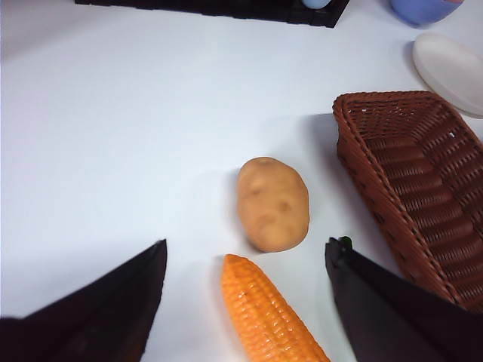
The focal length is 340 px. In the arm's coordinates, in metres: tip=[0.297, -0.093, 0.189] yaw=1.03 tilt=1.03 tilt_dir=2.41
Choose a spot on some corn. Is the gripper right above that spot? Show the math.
Corn: at (268, 317)
Going straight down, the gripper lands at: (181, 343)
Error right in the picture ≈ 0.051 m
Error up in the picture ≈ 0.008 m
Picture right, in the arm's axes = (cos(yaw), sin(yaw)) = (cos(1.03), sin(1.03)) = (0.515, 0.857)
Picture up, in the arm's axes = (-sin(yaw), cos(yaw)) = (-0.857, 0.515)
Move = error right * picture right + error up * picture up = 0.051 * (0.515, 0.857) + 0.008 * (-0.857, 0.515) = (0.019, 0.048) m
Target = tip + move = (0.297, -0.093) + (0.019, 0.048) = (0.316, -0.045) m
Length of the move = sqrt(0.019^2 + 0.048^2) = 0.052 m
Lined up (within 0.02 m)? 0.052 >= 0.02, so no
